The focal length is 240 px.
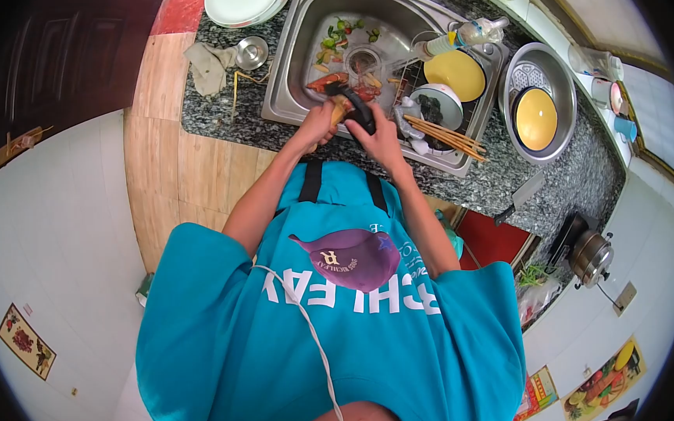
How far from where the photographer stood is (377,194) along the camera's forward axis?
1.570ft

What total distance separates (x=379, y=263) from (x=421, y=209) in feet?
0.581

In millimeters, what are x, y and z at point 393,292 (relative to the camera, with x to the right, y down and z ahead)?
(63, 91, 250)

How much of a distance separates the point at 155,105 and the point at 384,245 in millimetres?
1578

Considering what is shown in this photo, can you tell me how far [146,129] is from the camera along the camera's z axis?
1111mm

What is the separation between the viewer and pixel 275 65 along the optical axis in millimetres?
465

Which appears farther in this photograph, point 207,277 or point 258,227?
point 258,227

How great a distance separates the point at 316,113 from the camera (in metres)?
0.446

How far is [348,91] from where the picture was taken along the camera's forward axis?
0.404 meters

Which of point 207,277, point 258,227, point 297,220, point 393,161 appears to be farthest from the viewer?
point 393,161

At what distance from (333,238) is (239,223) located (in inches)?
6.52

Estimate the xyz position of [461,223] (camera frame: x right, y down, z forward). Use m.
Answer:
(0.817, 0.086, 1.414)

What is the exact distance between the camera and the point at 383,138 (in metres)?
0.427

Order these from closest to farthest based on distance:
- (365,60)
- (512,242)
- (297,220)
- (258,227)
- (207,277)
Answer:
(207,277) → (297,220) → (258,227) → (365,60) → (512,242)

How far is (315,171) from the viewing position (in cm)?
48.4

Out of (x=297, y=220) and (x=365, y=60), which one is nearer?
(x=297, y=220)

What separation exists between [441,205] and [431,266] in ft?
3.904

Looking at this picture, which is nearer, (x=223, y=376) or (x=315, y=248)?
(x=223, y=376)

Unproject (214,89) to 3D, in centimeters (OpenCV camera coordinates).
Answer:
(-29.8, -29.8, 47.8)

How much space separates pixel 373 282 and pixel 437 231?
19.4 centimetres

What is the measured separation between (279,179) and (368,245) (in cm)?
20.8

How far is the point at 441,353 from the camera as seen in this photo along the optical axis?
18.6cm

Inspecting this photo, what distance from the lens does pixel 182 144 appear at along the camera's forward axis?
4.037 ft
